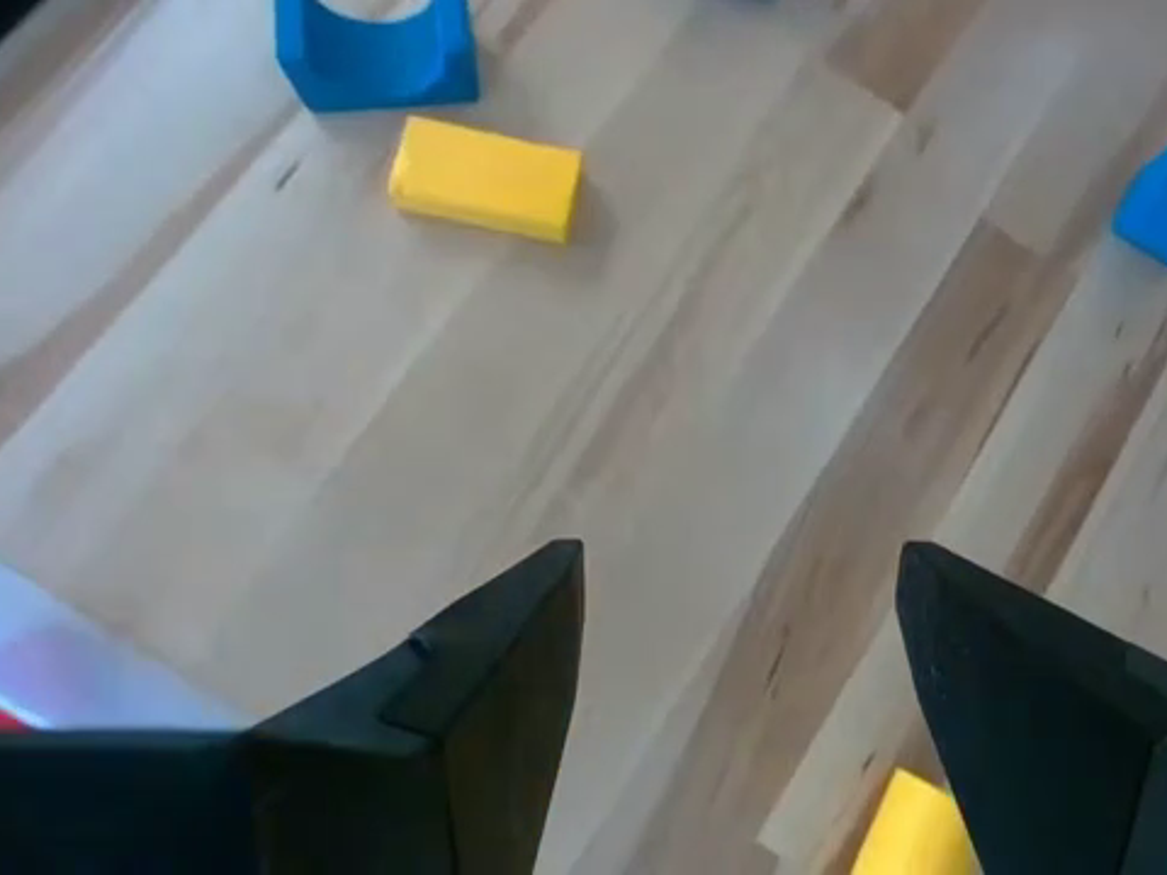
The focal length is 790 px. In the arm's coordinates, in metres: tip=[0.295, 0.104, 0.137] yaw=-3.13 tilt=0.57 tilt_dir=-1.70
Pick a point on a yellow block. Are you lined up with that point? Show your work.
Yellow block: at (492, 181)
Going straight down, the gripper lands at: (674, 604)
Gap right in the picture ≈ -0.062 m
Gap up in the picture ≈ 0.140 m
Picture right, in the arm's axes = (cos(yaw), sin(yaw)) = (cos(-3.13), sin(-3.13)) = (-1.000, -0.012)
Picture up, in the arm's axes = (-sin(yaw), cos(yaw)) = (0.012, -1.000)
Move = gap right * picture right + gap up * picture up = -0.062 * (-1.000, -0.012) + 0.140 * (0.012, -1.000) = (0.064, -0.139) m
Goal = tip + move = (0.295, 0.104) + (0.064, -0.139) = (0.359, -0.035) m
Length of the move = sqrt(0.064^2 + (-0.139)^2) = 0.153 m
Lined up (within 0.02 m)? 0.153 >= 0.02, so no
